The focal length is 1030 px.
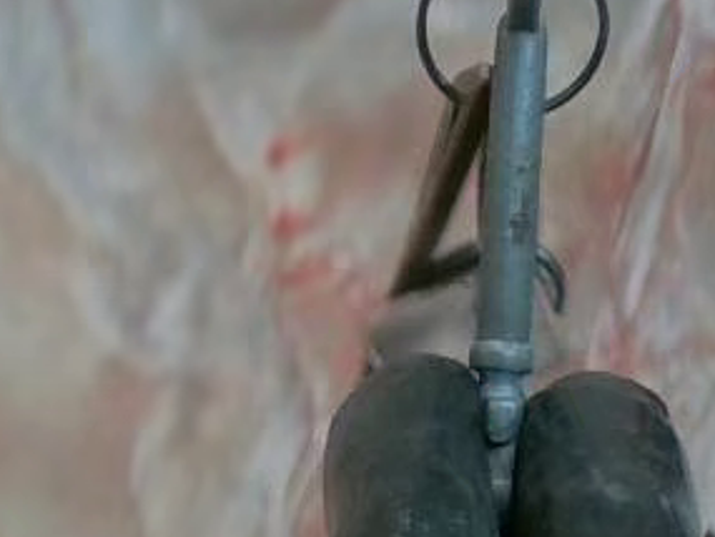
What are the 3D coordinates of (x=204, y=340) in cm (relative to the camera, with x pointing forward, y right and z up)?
(29.8, -4.5, -2.1)

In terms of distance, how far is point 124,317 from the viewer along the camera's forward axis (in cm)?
27.5

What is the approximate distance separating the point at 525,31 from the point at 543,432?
0.044 m

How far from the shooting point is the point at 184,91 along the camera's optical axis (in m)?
0.273

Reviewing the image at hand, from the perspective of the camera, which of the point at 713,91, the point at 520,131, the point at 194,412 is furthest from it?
the point at 713,91

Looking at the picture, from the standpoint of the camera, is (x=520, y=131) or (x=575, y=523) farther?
(x=520, y=131)

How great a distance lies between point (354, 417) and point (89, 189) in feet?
0.601

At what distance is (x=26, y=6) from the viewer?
0.237 metres

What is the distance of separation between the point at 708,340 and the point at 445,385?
1.815ft

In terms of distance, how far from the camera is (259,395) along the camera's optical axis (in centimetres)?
32.0

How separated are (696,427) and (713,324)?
0.072 meters

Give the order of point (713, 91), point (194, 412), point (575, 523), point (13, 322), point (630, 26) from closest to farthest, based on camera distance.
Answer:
point (575, 523)
point (13, 322)
point (194, 412)
point (630, 26)
point (713, 91)

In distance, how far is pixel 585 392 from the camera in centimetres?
8.9

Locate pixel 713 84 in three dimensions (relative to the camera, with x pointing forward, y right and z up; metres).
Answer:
(0.515, 0.180, 0.093)

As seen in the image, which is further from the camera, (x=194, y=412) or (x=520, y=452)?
(x=194, y=412)

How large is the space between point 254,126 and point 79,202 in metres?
0.059

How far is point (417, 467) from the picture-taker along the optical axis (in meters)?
0.076

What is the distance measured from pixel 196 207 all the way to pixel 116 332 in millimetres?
41

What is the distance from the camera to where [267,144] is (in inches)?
11.75

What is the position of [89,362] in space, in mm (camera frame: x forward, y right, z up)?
(270, -71, -25)

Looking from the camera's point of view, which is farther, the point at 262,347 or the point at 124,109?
the point at 262,347

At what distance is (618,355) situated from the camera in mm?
512

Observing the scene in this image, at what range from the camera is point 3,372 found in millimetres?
253
